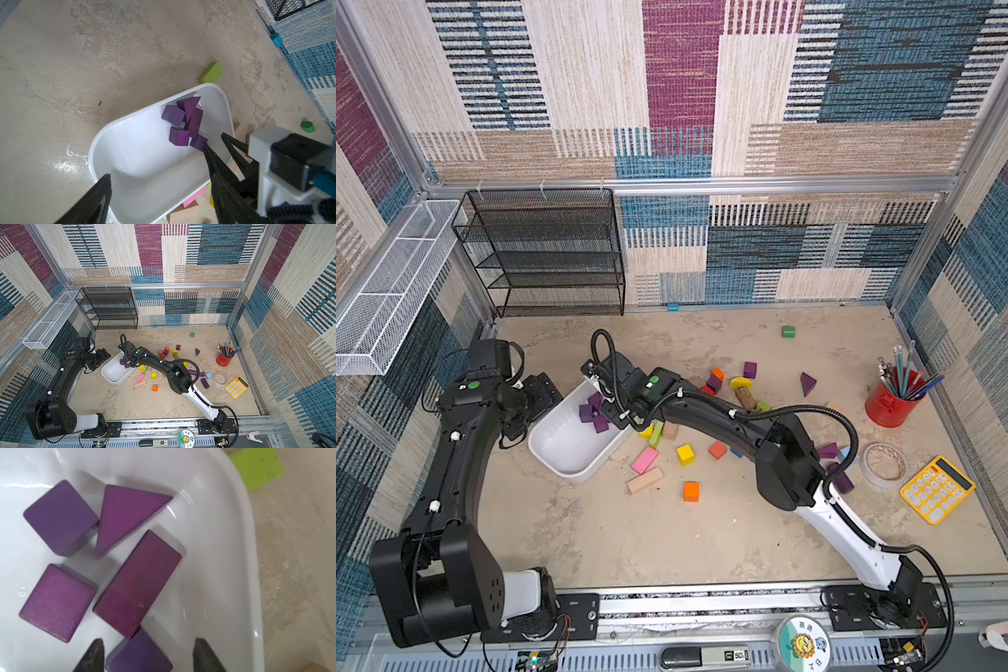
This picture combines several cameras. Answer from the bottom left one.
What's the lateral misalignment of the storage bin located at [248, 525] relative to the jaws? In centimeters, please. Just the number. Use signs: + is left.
-4.5
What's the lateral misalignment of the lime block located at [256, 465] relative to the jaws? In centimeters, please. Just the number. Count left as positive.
-8.0
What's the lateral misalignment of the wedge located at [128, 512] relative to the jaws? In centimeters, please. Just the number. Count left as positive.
1.4
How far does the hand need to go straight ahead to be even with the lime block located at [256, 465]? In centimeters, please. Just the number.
11.0
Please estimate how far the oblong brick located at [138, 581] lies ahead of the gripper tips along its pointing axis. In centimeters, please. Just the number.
5.1
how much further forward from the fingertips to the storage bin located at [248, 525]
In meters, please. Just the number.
0.032
